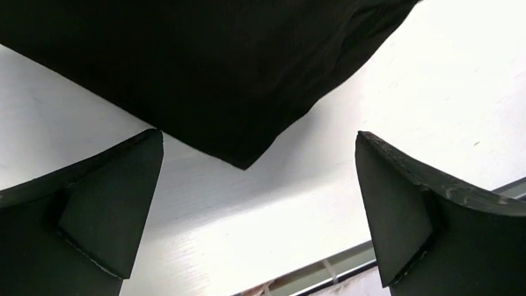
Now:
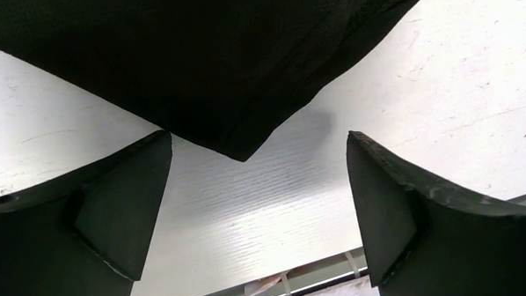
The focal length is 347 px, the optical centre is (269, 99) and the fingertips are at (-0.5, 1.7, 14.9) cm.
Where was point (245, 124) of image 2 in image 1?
[250, 133]
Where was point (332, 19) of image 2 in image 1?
[332, 40]
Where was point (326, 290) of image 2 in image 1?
out of view
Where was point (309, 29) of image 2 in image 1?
[312, 48]
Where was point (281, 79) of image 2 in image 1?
[286, 92]
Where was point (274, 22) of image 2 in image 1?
[284, 41]
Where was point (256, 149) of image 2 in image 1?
[257, 157]
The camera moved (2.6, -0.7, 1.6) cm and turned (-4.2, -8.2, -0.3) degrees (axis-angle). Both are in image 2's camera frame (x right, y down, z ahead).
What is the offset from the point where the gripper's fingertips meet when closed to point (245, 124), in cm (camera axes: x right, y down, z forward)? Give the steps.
Match in image 1: (250, 133)
Lens distortion: small
Corrected for the turn = (250, 133) rotated by (4.2, 8.2, 0.3) degrees = (300, 107)
Shift in x = 300 − 245 = 55 px
Pixels from centre = 300 − 269 = 31 px
Depth = (focal length × move right − pixels from centre × move ahead) / shift = (347 × 2.6 − 31 × 1.6) / 55 = (902.2 − 49.6) / 55 = 852.6 / 55 = 15.5 cm
Right of the camera = (x − centre x) × depth / focal length = (245 − 269) × 15.5 / 347 = -1.1 cm
Down from the camera = (y − centre y) × depth / focal length = (124 − 99) × 15.5 / 347 = 1.1 cm
From the fingertips = (right, down, depth) − fingertips = (-1.1, 1.1, 15.5) − (-0.5, 1.7, 14.9) = (-0.6, -0.6, 0.6) cm
Is that point where the fingertips would close? maybe
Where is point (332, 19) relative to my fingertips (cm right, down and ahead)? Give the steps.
Match in image 1: (332, 40)
Lens distortion: small
Corrected for the turn = (332, 40) rotated by (4.2, 8.2, 0.3) degrees = (387, 11)
Shift in x = 387 − 332 = 55 px
Pixels from centre = 387 − 269 = 118 px
Depth = (focal length × move right − pixels from centre × move ahead) / shift = (347 × 2.6 − 118 × 1.6) / 55 = (902.2 − 188.8) / 55 = 713.4 / 55 = 13.0 cm
Right of the camera = (x − centre x) × depth / focal length = (332 − 269) × 13.0 / 347 = 2.4 cm
Down from the camera = (y − centre y) × depth / focal length = (19 − 99) × 13.0 / 347 = -3.0 cm
From the fingertips = (right, down, depth) − fingertips = (2.4, -3.0, 13.0) − (-0.5, 1.7, 14.9) = (2.9, -4.7, -1.9) cm
Is that point where the fingertips would close? no
